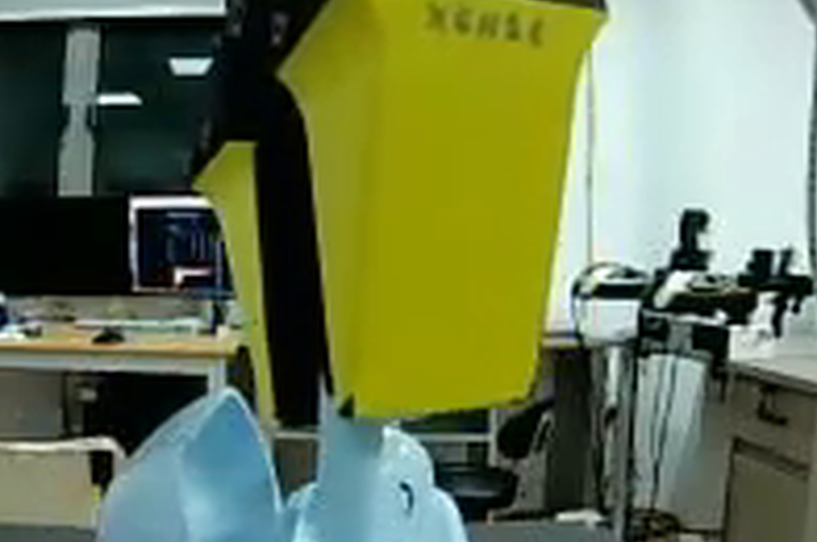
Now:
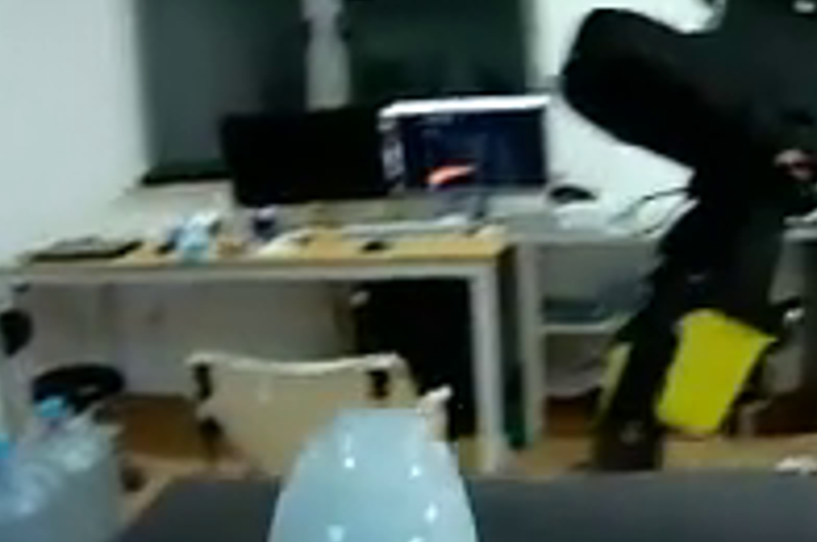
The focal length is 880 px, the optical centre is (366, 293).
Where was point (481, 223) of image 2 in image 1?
[218, 324]
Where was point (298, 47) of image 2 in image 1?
[52, 135]
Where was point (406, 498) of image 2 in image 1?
moved
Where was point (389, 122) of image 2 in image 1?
[136, 215]
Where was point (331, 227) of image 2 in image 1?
[65, 319]
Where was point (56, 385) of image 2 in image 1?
out of view
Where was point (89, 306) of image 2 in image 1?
out of view
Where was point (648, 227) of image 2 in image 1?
hidden
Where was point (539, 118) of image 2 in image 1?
hidden
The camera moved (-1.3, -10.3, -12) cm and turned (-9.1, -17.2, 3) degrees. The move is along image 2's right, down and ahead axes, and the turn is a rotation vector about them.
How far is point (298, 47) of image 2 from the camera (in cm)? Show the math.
Same point in image 1: (52, 135)
Lens distortion: too large to triangulate
Estimated depth ≈ 327.1 cm
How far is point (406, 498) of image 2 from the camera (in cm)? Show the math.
Same point in image 1: it moved, so can't triangulate
Estimated depth ≈ 10.5 cm
